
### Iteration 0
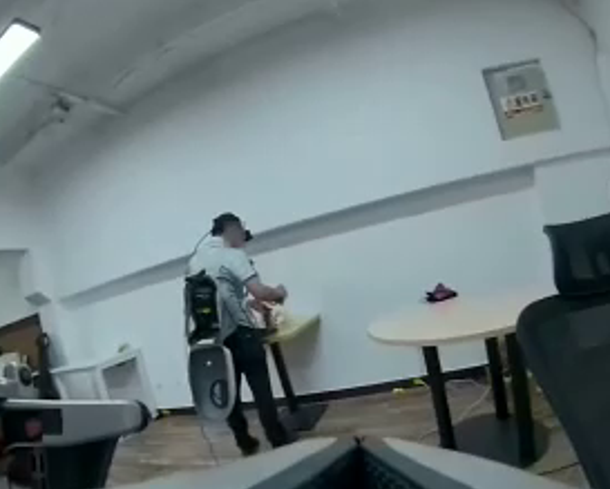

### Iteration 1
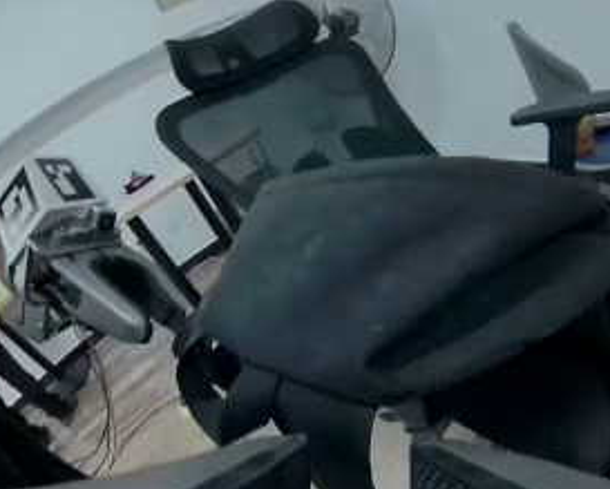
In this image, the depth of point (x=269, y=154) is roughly 64 cm.
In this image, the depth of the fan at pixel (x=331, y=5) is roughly 164 cm.
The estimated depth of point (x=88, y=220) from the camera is 29 cm.
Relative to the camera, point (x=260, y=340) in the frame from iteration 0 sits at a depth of 199 cm.
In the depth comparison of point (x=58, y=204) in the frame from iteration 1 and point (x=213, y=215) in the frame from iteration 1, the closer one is point (x=58, y=204) in the frame from iteration 1.
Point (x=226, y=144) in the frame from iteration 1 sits 64 cm from the camera.
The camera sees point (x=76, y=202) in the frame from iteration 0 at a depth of 348 cm.
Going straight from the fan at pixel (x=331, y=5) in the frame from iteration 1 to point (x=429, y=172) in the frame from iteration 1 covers 196 cm.
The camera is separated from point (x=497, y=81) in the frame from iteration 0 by 204 cm.
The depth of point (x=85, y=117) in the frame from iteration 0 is 330 cm.
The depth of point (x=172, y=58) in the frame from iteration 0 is 276 cm.
